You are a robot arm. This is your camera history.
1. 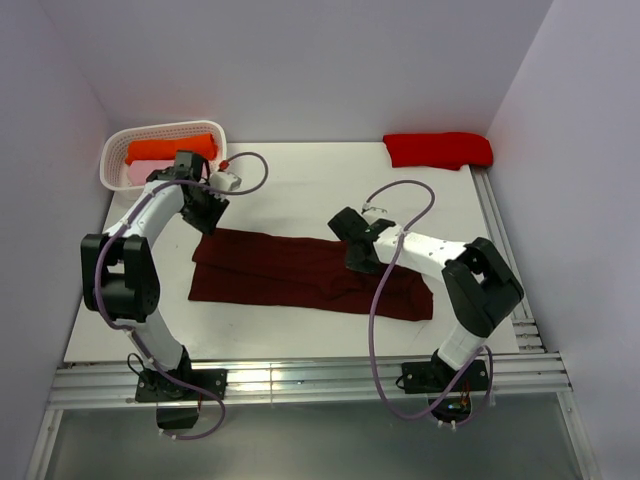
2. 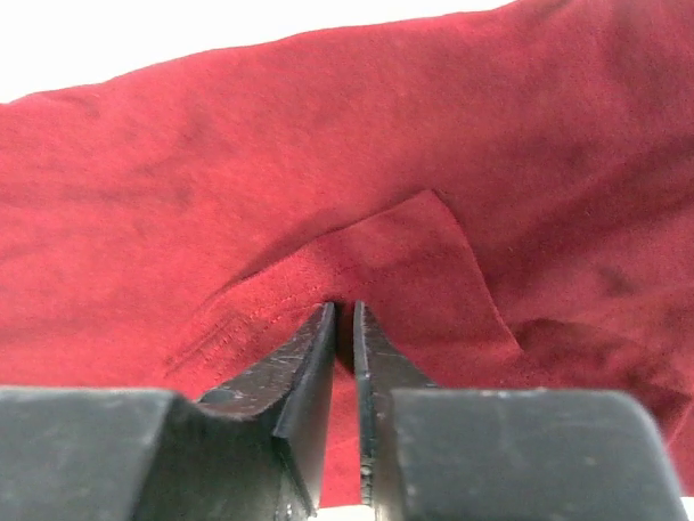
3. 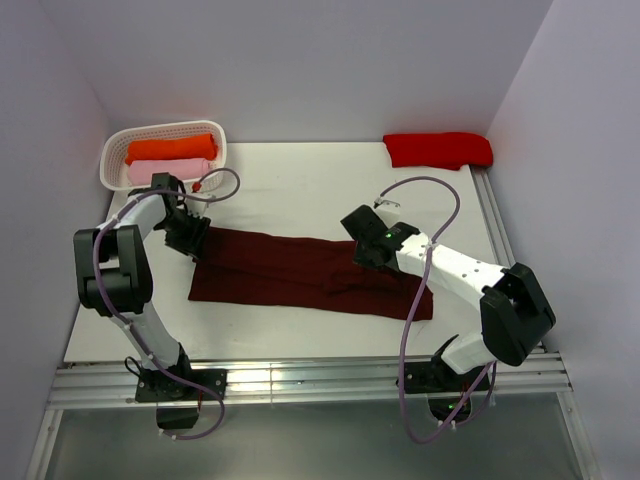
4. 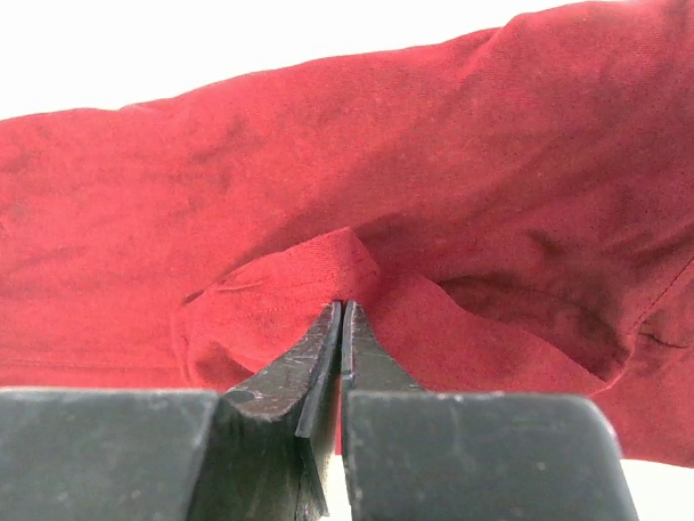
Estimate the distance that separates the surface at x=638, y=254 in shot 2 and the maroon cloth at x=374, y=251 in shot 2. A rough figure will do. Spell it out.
eight centimetres
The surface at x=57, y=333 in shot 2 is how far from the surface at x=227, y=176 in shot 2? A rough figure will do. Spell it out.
ten centimetres
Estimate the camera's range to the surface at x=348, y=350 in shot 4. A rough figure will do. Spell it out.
ten centimetres
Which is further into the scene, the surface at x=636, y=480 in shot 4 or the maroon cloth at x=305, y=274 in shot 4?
the surface at x=636, y=480 in shot 4
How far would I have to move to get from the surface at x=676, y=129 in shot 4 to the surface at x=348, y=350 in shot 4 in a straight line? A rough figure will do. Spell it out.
fifteen centimetres
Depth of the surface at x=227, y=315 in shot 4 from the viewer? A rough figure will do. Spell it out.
twenty centimetres
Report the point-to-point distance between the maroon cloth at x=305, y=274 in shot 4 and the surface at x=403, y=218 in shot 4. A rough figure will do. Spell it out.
five centimetres
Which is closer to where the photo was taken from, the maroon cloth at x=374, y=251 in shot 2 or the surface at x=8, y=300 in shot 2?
the maroon cloth at x=374, y=251 in shot 2
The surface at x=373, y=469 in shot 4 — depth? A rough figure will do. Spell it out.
three centimetres
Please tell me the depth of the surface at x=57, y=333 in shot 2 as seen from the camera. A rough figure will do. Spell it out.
eighteen centimetres
